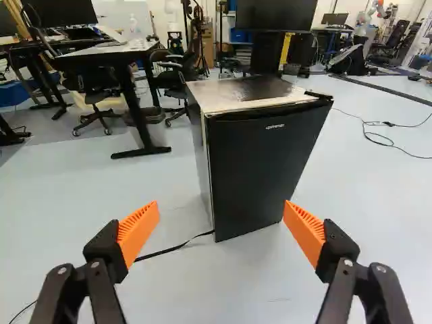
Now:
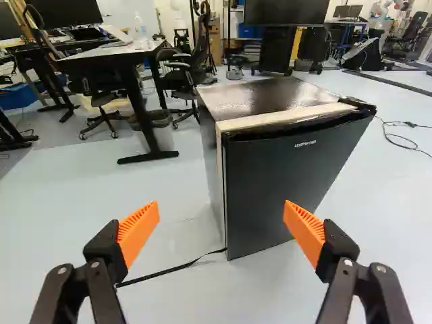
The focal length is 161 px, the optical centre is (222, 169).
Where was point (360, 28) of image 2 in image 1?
[346, 34]
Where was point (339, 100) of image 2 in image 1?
[305, 93]
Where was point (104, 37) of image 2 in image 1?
[99, 37]
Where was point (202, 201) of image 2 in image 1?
[192, 192]
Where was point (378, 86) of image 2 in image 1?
[361, 90]
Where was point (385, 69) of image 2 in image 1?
[369, 74]
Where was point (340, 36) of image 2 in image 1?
[327, 43]
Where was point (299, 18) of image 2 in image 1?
[287, 24]
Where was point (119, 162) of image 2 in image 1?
[112, 157]
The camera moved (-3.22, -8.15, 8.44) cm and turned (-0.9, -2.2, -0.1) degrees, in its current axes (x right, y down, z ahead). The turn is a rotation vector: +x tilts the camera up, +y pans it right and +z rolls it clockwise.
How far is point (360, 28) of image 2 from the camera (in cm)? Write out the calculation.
Same point in image 1: (346, 34)
Lens distortion: too large to triangulate
Estimated depth ≈ 484.5 cm
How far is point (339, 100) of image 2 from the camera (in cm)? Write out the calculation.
Same point in image 1: (305, 93)
Lens distortion: small
Corrected for the turn = (305, 93) rotated by (0.9, 2.2, 0.1) degrees = (314, 88)
Disparity in x = 314 - 339 = -25 px
Pixels from centre = 314 - 222 = 92 px
Depth = (focal length · move right - pixels from centre · move ahead) / disparity = (161 · (-3.22) - 92 · 8.44) / (-25) = (-518.42 - 776.48) / (-25) = -1294.9 / (-25) = 51.8 cm
